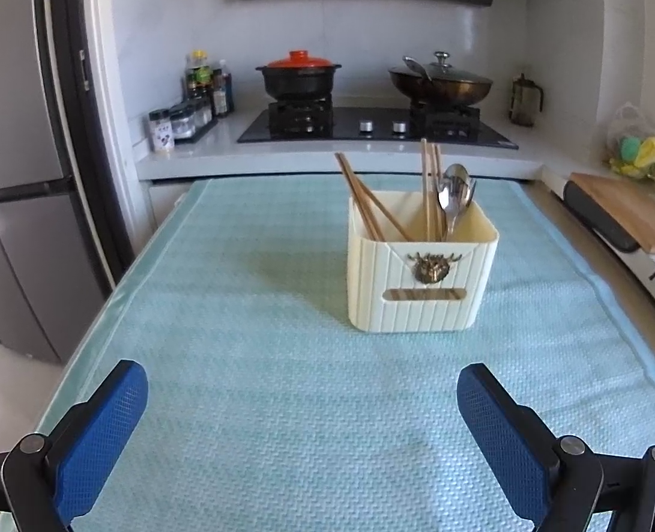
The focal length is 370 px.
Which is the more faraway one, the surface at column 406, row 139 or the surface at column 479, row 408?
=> the surface at column 406, row 139
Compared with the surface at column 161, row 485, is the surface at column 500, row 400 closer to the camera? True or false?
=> true
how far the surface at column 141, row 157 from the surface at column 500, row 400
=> around 956 millimeters
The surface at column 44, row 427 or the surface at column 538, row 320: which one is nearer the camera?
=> the surface at column 44, row 427
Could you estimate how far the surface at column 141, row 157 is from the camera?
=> around 830 millimeters
